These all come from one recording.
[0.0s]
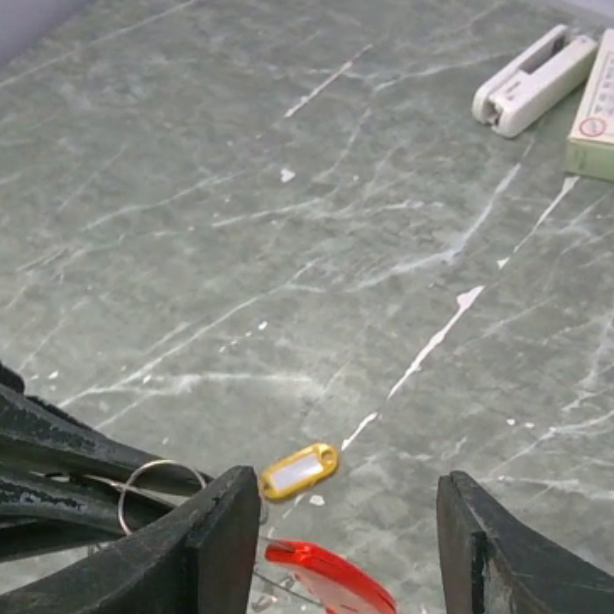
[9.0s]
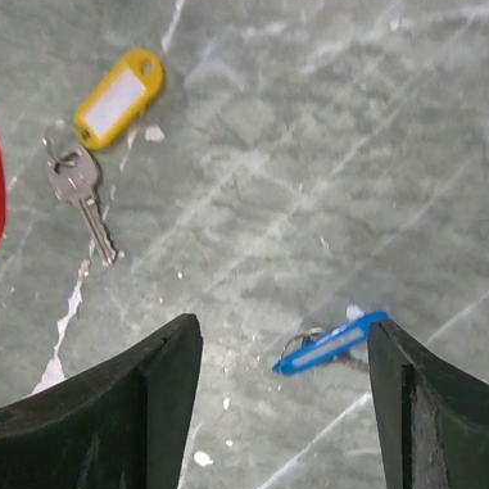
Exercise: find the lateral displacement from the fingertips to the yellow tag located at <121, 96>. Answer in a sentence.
Relative to the jaws, the side-to-side position of the yellow tag located at <121, 96> is 0.073m to the left.
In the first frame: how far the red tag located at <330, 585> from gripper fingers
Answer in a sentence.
Distance from the claw tips to the red tag located at <330, 585> is estimated at 0.050m.
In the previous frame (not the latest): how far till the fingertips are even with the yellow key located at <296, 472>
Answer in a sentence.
The approach depth from the fingertips to the yellow key located at <296, 472> is about 0.132m.
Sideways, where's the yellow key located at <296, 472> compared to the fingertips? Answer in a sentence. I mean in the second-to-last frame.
The lateral shift required before the jaws line up with the yellow key located at <296, 472> is 0.042m to the left.
